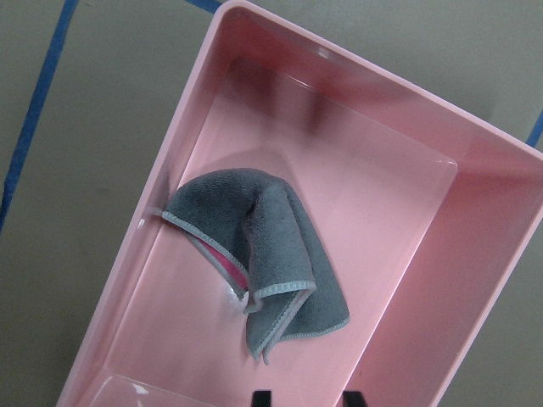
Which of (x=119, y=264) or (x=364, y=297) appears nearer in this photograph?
(x=119, y=264)

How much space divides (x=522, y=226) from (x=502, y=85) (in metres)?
0.148

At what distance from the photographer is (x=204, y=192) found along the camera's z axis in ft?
1.049

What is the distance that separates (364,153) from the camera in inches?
13.50

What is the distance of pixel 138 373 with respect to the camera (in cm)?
35.8

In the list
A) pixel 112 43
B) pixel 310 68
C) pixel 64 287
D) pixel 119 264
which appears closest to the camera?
pixel 119 264

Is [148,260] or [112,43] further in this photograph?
[148,260]

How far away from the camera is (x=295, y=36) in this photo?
231mm

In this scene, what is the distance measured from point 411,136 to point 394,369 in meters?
0.199

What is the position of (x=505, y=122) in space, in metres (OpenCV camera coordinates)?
(0.210, -0.072, 0.353)

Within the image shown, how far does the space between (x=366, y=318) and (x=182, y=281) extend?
175 mm

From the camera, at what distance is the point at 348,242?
356 millimetres

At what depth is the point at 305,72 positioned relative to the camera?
294 millimetres

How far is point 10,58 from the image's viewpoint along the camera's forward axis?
30.2 centimetres

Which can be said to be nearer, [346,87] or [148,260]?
[346,87]

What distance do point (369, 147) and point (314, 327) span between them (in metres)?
0.167

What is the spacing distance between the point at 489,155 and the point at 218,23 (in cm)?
21.8

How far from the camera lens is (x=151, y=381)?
1.185ft

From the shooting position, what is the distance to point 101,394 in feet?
1.102

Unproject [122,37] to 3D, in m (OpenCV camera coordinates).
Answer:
(-0.117, -0.129, 0.307)

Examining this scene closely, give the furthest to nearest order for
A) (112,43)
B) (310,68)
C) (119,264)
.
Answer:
(112,43) → (310,68) → (119,264)

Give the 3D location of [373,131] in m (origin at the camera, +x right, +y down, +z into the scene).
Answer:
(0.088, -0.061, 0.340)

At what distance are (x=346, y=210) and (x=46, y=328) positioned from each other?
0.285m
